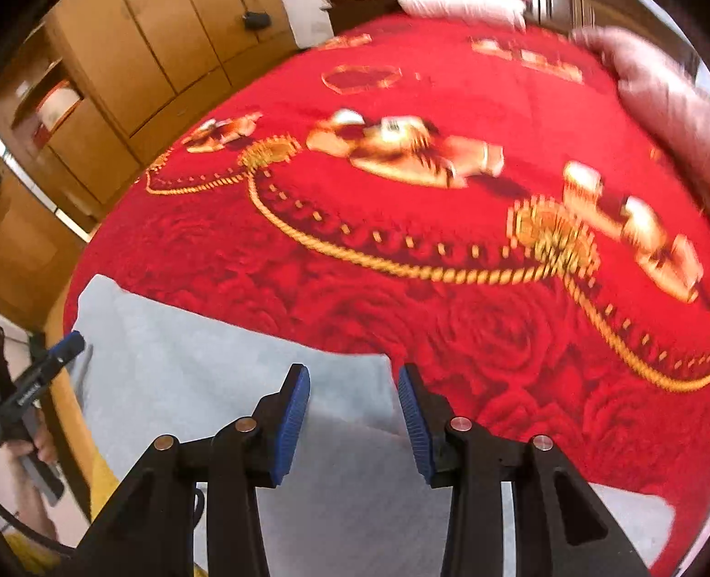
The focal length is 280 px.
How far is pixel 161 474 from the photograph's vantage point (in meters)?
0.05

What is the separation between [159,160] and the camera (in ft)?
1.24

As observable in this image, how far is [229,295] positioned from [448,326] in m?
0.15

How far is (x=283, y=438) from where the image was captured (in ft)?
0.24

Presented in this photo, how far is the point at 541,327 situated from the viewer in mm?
141

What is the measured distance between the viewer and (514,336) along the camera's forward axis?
14.3 centimetres

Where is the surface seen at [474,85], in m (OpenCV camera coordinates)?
(0.175, -0.301, 0.307)

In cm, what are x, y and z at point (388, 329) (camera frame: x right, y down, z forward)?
(1.9, 2.3, 15.9)

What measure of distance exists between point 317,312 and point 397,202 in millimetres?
102

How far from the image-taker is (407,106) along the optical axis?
28.1 cm

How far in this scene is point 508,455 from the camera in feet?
0.20

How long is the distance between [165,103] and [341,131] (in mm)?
1666

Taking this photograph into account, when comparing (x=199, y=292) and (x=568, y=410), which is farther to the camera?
(x=199, y=292)

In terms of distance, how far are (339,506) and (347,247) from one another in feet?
0.52

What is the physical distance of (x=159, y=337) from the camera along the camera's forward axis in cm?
18.0

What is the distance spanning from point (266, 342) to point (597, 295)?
0.730 ft

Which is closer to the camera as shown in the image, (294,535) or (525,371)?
(294,535)

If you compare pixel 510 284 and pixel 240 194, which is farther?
pixel 240 194

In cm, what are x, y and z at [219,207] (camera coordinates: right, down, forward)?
(-13.5, -8.2, 24.9)

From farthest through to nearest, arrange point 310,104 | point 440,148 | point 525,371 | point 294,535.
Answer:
point 310,104 → point 440,148 → point 525,371 → point 294,535

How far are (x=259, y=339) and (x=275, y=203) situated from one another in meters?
0.13

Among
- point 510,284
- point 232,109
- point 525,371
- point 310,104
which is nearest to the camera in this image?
point 525,371

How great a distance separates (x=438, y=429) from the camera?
0.07 m
